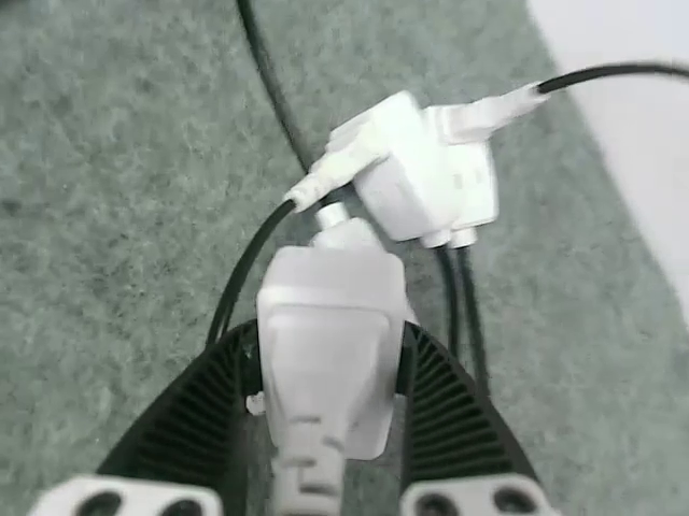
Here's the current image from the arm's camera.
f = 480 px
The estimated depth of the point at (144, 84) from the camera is 15.1 cm.
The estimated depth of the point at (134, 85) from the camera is 15.0 cm.
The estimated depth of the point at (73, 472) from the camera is 13.4 cm.
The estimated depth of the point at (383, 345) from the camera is 11.7 cm.
